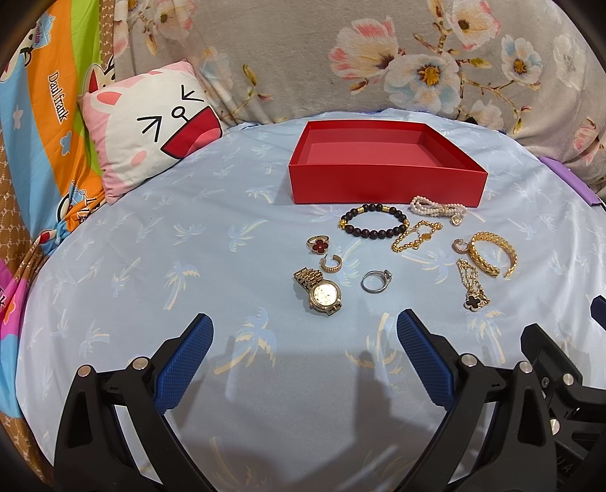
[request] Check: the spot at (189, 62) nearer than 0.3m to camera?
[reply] no
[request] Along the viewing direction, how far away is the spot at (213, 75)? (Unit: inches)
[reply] Estimated at 19.9in.
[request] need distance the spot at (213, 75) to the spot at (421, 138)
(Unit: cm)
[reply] Somewhere around 58.4cm.
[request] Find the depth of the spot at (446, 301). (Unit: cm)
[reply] The spot at (446, 301) sits about 15.1cm away.
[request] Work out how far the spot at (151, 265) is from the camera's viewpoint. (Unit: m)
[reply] The depth is 0.216m.
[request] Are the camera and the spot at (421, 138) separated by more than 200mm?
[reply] yes
